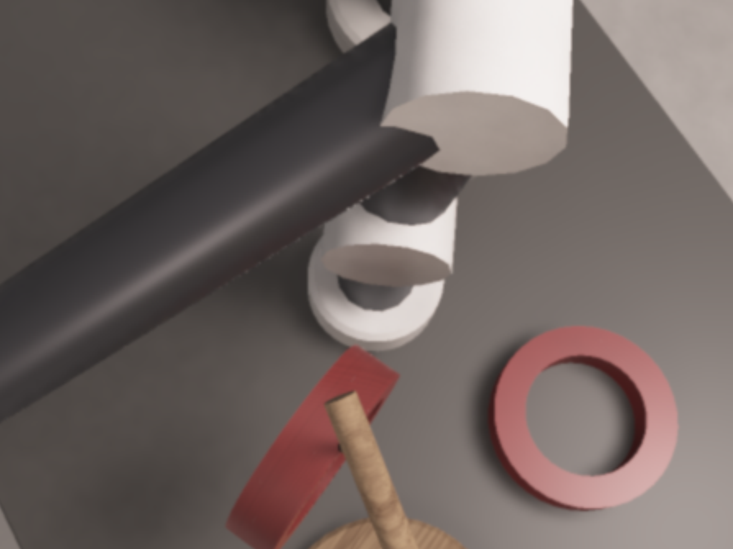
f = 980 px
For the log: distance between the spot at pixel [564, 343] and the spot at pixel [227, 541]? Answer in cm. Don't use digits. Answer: twenty-five centimetres
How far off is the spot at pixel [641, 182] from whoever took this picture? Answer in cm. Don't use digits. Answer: sixty-nine centimetres
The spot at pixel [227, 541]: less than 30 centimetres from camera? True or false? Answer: false
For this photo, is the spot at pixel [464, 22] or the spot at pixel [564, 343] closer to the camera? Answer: the spot at pixel [464, 22]
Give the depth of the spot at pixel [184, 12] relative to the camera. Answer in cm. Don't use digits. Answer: seventy-one centimetres
